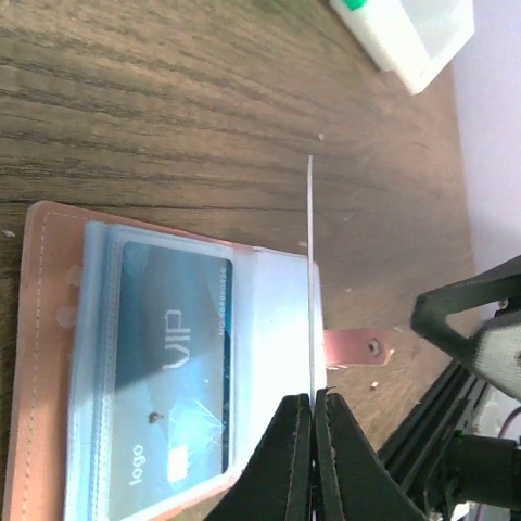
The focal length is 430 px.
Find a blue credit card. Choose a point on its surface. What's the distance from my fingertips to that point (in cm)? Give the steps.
Where the fingertips would meet: pixel (313, 419), depth ≈ 9.5 cm
Blue credit card: pixel (169, 422), depth ≈ 14.6 cm
Forward = object depth − fingertip depth = 14.6 − 9.5 = 5.1 cm
Right of the fingertips ≈ -4.9 cm
Down from the fingertips ≈ 2.0 cm
Straight-line distance = √(forward² + right² + down²) = √(5.1² + (-4.9)² + 2.0²) = 7.3 cm
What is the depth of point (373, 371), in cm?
31.4
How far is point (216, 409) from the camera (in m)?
0.164
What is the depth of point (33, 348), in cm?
11.9
